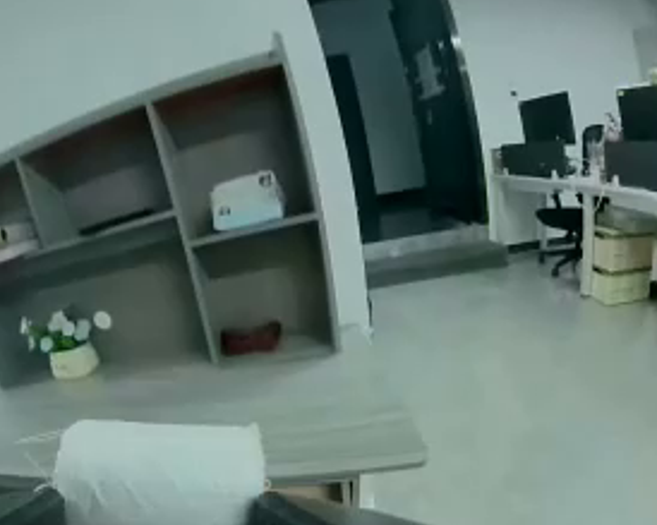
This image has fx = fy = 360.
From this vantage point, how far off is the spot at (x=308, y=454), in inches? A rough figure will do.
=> Approximately 17 in.
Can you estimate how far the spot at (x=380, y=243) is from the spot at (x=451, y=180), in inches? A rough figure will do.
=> Approximately 34 in.
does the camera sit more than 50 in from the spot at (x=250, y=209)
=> No.
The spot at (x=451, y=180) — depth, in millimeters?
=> Approximately 3281 mm.
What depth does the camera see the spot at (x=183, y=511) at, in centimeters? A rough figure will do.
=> Approximately 8 cm.
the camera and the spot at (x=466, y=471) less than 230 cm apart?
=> Yes.
